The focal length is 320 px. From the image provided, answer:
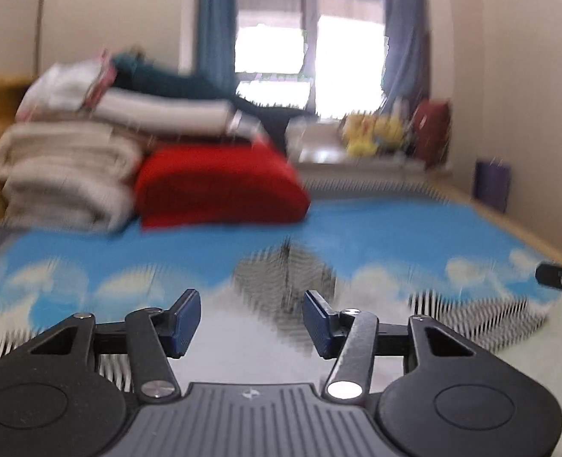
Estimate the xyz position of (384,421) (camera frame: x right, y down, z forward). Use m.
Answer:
(0.021, 0.037, 0.051)

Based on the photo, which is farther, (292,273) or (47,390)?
(292,273)

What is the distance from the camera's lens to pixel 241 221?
1.040 m

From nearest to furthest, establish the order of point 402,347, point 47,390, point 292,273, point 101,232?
1. point 47,390
2. point 402,347
3. point 292,273
4. point 101,232

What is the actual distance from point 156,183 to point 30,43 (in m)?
1.190

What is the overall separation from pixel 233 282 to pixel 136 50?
3.710 ft

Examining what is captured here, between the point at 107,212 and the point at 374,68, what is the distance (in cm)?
214.0

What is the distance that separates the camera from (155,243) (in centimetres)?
90.3

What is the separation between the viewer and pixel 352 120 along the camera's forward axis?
167.6 centimetres

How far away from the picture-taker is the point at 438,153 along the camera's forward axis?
1.534 meters

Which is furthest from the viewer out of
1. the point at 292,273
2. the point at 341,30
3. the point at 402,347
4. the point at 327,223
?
the point at 341,30

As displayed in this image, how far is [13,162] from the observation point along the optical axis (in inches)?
33.30

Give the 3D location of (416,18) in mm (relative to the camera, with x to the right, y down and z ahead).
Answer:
(1009, -1482, 1742)

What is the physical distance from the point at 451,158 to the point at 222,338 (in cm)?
160.0

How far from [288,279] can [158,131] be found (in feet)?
2.193

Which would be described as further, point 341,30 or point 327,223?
point 341,30

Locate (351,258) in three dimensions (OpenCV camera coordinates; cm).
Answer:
(19.9, 8.3, 86.9)

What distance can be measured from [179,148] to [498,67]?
172.0 cm

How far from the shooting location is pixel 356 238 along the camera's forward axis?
0.991 meters

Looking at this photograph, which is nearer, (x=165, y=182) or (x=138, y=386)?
(x=138, y=386)

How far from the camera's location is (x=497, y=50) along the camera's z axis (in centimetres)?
125.9

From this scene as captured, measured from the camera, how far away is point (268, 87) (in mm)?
2152

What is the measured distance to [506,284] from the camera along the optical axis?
715 millimetres
